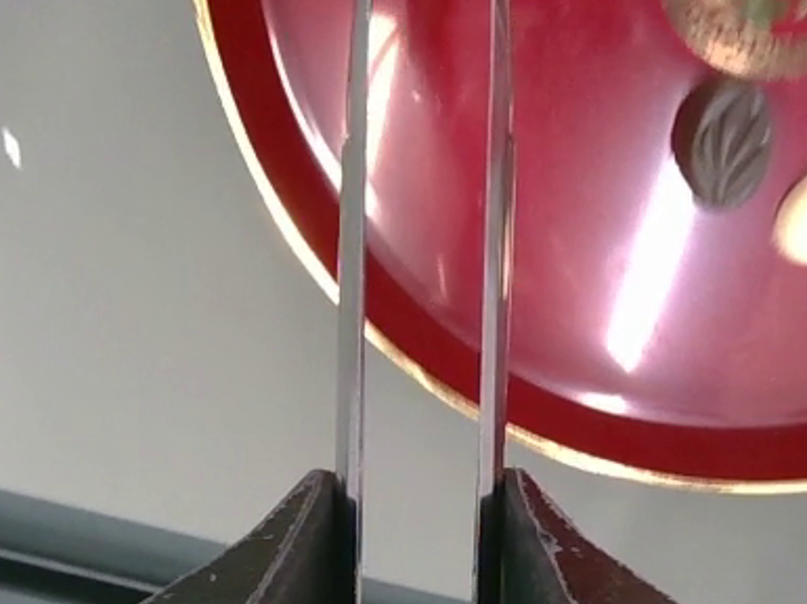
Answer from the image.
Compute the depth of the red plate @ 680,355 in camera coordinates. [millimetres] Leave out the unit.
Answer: 254
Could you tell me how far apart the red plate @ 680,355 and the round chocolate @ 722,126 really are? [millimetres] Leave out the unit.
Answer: 71
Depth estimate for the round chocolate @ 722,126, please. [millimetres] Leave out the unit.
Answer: 215
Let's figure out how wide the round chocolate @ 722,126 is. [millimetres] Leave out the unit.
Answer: 25
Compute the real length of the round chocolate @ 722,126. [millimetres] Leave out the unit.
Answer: 35
